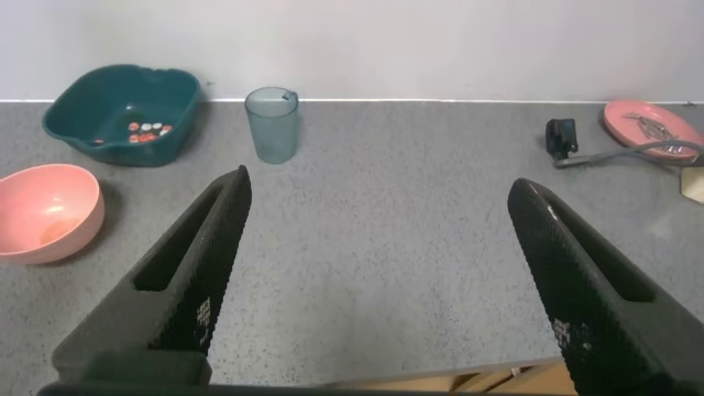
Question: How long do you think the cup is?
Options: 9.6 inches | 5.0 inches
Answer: 5.0 inches

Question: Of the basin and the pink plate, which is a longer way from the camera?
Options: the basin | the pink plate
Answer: the pink plate

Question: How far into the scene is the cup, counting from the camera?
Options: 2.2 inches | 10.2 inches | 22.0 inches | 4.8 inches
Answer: 22.0 inches

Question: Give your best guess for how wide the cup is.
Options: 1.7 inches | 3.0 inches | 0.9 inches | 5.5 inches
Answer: 3.0 inches

